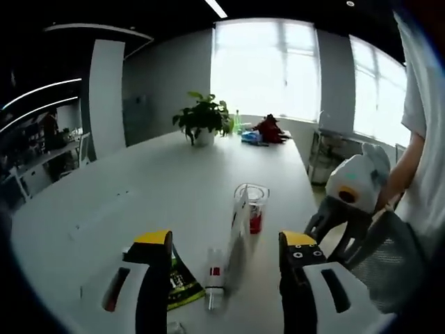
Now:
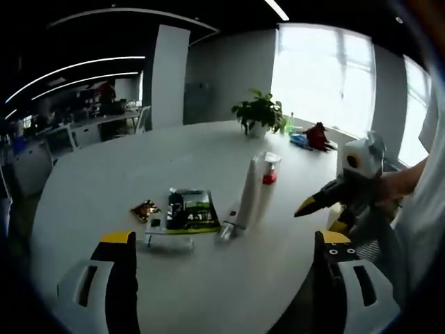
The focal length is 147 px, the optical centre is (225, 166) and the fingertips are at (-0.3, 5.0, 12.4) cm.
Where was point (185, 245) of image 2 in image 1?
[173, 331]
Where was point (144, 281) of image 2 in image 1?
out of view
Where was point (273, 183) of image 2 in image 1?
[260, 230]
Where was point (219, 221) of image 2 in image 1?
[200, 284]
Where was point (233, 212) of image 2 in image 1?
[216, 269]
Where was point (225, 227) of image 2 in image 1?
[212, 293]
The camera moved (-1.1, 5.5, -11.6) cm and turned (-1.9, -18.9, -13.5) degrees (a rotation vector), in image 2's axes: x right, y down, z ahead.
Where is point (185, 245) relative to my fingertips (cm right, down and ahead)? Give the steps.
Match in image 1: (173, 331)
Lens distortion: too large to triangulate
Estimated depth ≈ 23.6 cm
Right of the camera ≈ -7.4 cm
Down from the camera ≈ 14.6 cm
Offset = (right, down, depth) - fingertips = (-7.4, 14.6, 23.6) - (-0.3, 5.0, 12.4) = (-7.1, 9.6, 11.2) cm
Would the fingertips close on that exact spot? no
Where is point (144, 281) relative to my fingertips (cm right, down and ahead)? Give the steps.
Match in image 1: out of view, so can't triangulate
Estimated depth ≈ 16.5 cm
Right of the camera ≈ -13.8 cm
Down from the camera ≈ 19.6 cm
Offset = (right, down, depth) - fingertips = (-13.8, 19.6, 16.5) - (-0.3, 5.0, 12.4) = (-13.5, 14.6, 4.1) cm
Would the fingertips close on that exact spot? no
